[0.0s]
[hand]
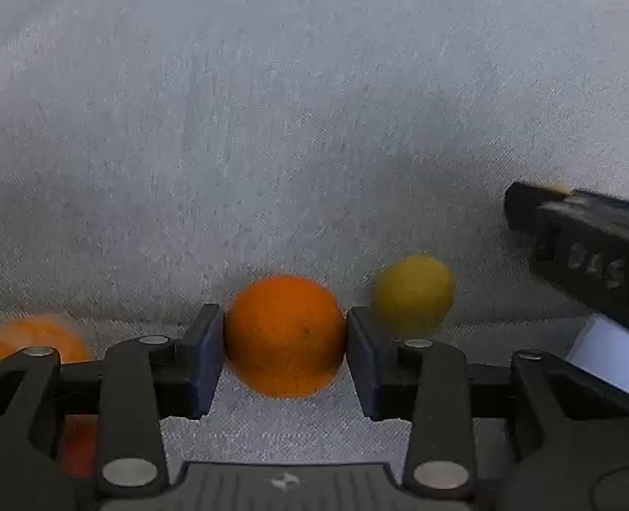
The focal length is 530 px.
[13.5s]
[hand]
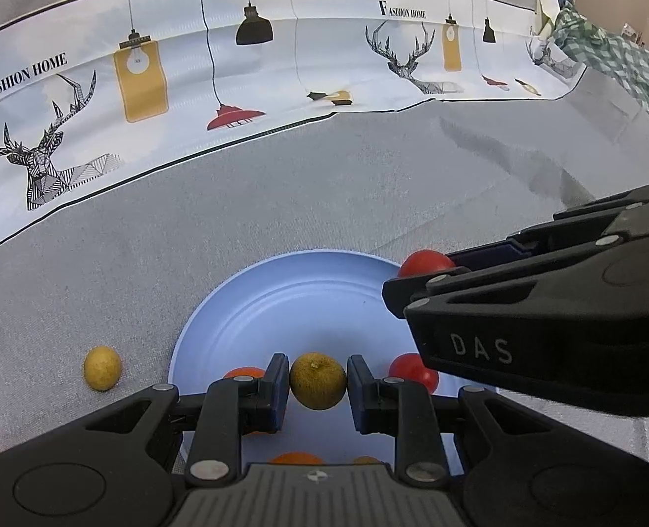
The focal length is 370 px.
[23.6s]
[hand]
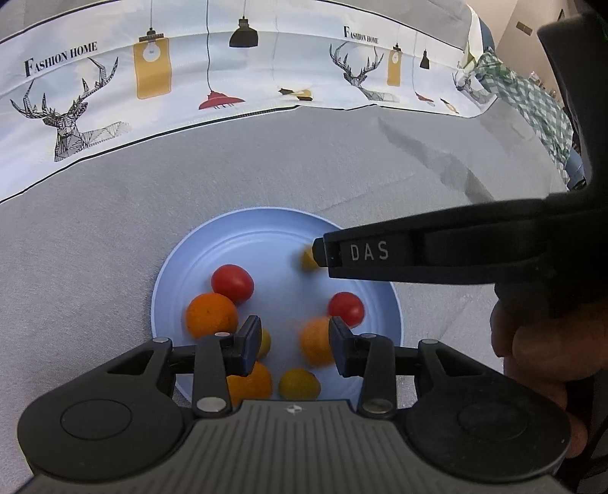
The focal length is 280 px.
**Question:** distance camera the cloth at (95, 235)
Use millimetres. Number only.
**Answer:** 231

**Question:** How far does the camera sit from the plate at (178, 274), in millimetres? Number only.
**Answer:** 217

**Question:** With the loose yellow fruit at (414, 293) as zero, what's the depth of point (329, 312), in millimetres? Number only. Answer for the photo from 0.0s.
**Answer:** -34

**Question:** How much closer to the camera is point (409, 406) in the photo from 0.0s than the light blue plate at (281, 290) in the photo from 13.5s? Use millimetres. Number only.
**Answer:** 159

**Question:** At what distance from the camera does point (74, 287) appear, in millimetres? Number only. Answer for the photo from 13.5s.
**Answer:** 252

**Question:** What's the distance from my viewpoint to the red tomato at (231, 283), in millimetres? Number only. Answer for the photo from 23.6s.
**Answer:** 212

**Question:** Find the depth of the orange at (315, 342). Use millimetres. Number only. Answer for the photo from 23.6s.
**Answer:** 201

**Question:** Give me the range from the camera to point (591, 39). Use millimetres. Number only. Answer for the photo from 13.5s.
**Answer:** 767

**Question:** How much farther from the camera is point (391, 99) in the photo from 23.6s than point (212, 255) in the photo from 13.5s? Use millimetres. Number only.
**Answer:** 323

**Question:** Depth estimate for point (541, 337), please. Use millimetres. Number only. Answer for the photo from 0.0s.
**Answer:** 200

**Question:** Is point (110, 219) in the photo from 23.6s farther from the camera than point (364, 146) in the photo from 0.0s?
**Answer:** yes

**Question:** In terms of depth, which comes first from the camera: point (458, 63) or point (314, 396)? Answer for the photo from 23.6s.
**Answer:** point (314, 396)

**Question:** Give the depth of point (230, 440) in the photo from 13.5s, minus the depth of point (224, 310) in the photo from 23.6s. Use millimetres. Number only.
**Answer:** -123

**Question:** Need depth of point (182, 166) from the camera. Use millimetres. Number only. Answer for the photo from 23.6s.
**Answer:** 310

